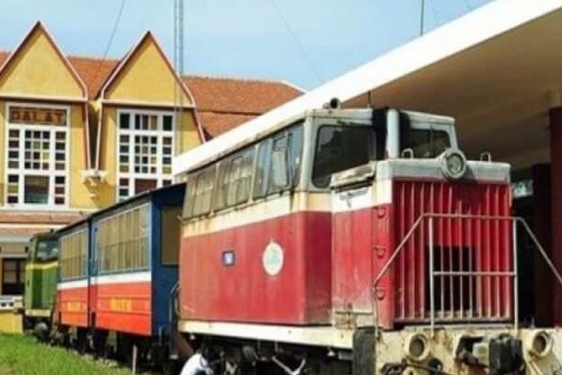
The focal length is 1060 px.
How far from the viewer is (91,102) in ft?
145

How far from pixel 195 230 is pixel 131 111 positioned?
29.7 m

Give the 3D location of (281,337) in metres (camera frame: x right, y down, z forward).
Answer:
(0.00, 1.69, 11.90)

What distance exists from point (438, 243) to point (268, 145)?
257 cm

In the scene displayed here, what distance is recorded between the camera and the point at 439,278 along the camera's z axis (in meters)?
10.7

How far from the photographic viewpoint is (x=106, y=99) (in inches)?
1722

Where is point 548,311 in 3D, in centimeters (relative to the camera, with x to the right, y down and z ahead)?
(475, 220, 1889)

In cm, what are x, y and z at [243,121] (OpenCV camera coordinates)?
(-176, -305, 4905)

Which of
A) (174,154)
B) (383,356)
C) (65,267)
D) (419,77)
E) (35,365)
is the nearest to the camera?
(383,356)

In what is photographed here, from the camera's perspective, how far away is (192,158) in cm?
2800

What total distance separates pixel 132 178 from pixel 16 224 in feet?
17.5

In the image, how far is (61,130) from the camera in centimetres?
4313

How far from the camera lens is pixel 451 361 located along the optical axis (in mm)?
10269

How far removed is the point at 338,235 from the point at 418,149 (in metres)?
1.27

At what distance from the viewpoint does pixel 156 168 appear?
1733 inches

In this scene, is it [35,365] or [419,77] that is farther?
[35,365]

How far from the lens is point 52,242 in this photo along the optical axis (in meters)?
30.4

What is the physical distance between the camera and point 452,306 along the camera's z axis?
35.3ft

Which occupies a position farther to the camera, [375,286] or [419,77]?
[419,77]

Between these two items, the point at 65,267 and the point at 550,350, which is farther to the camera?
the point at 65,267

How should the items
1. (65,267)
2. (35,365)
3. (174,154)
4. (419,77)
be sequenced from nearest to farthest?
(419,77)
(35,365)
(65,267)
(174,154)

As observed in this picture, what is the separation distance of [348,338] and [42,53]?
35041mm

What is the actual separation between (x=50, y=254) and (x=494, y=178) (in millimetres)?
21277
